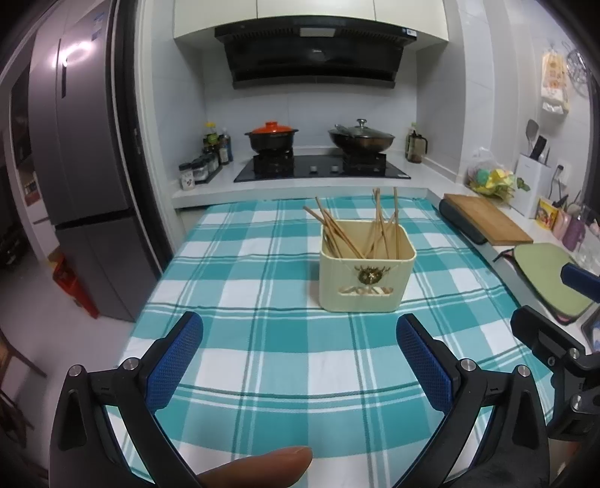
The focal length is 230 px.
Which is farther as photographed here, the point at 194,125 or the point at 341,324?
the point at 194,125

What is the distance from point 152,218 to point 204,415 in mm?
780

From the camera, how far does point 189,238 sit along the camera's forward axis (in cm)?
64.9

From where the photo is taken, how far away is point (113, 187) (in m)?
0.710

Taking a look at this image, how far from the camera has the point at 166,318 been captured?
1.307ft

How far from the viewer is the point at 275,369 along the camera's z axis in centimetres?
32.1

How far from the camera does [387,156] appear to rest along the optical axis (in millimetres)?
1237

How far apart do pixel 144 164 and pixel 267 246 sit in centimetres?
56.2

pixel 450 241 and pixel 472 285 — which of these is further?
pixel 450 241

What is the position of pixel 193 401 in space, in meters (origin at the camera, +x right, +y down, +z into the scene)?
(-0.156, 0.229, 0.265)

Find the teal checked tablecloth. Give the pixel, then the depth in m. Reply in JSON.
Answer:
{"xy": [240, 338], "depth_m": 0.370}

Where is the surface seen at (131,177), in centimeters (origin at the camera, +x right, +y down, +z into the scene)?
(-62.4, -26.6, 67.6)

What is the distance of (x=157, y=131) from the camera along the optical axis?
0.658 metres

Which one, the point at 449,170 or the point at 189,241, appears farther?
the point at 449,170

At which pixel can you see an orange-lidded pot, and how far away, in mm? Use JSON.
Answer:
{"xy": [271, 136], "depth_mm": 914}

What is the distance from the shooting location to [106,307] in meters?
1.159

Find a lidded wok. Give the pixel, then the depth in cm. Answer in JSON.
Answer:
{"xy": [362, 137], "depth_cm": 86.0}

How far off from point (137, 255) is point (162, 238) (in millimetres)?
215

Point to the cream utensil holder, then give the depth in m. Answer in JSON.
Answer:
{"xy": [366, 279], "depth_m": 0.355}

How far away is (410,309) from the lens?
400 millimetres

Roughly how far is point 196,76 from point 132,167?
0.666 metres
